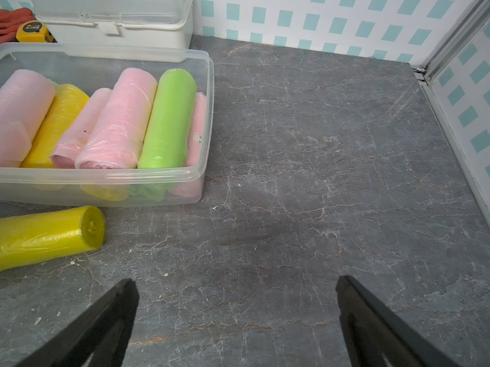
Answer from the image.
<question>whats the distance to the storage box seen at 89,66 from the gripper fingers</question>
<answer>38.1 cm from the fingertips.</answer>
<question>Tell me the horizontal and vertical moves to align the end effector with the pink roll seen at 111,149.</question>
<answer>Needs 12.8 cm to the left and 1.8 cm up to point at the pink roll seen at 111,149.</answer>
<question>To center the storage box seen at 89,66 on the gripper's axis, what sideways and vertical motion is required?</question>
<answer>The alignment correction needed for the storage box seen at 89,66 in the end effector's frame is 22.9 cm to the left and 8.9 cm up.</answer>
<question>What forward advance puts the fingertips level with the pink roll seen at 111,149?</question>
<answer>It's 13.7 cm.</answer>
